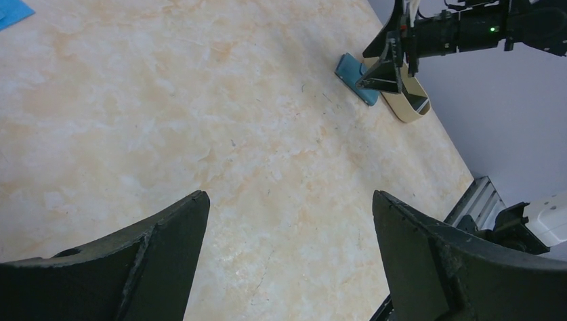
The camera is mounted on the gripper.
From the camera, how far is the surface at 343,261?
Answer: 42.5 centimetres.
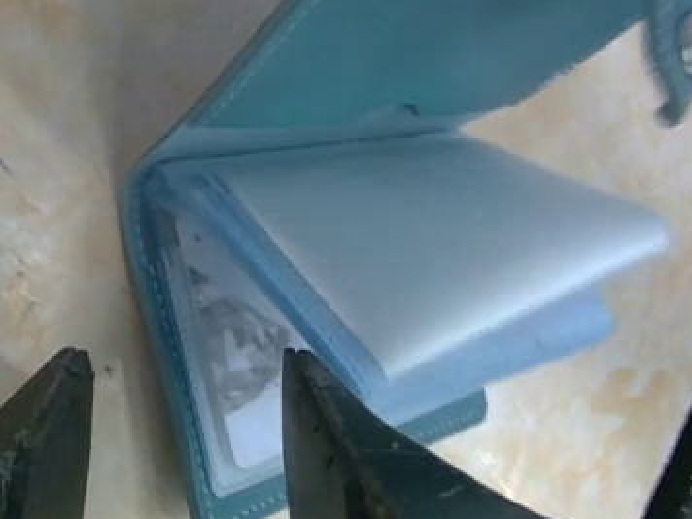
From the camera, how far is the surface at 689,179?
Answer: 34.7 centimetres.
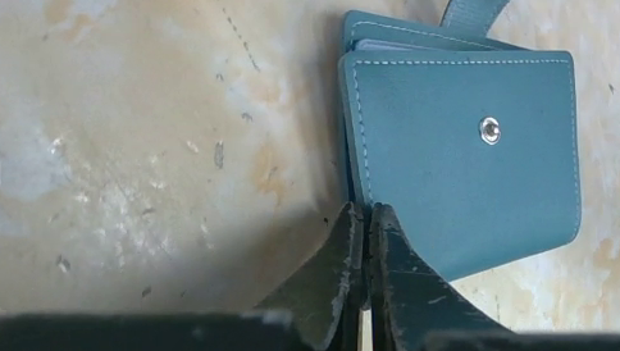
From the camera, how far is the surface at 187,128?
Answer: 13.0 centimetres.
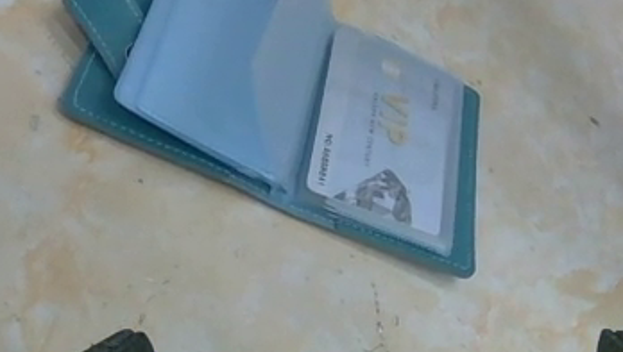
From the camera, how far is the surface at 43,318?
Answer: 22.1 centimetres.
